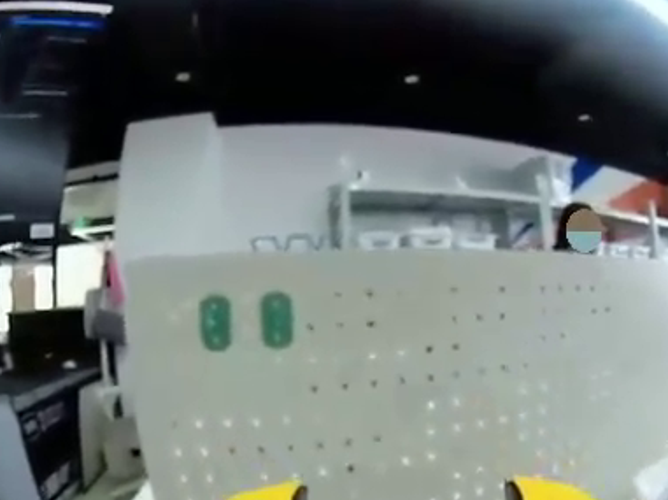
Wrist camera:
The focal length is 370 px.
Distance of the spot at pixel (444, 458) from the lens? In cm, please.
29.6 cm
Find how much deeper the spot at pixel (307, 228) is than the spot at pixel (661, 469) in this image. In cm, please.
271.3 cm
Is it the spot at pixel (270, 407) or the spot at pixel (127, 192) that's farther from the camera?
the spot at pixel (127, 192)
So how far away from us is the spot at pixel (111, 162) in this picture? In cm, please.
311.0 cm
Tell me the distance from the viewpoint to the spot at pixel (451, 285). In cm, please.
32.0 cm
